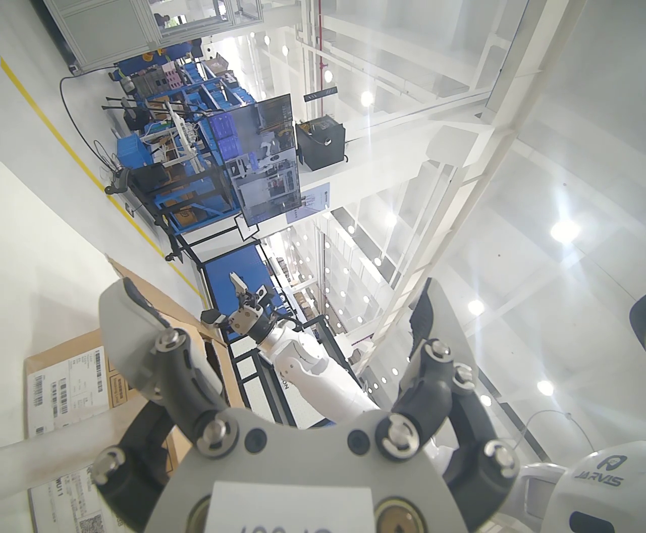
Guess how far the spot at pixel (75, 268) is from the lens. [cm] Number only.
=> 41
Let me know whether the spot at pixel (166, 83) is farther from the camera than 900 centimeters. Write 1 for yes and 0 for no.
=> 0
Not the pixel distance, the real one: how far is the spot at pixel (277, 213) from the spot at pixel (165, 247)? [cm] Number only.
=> 147
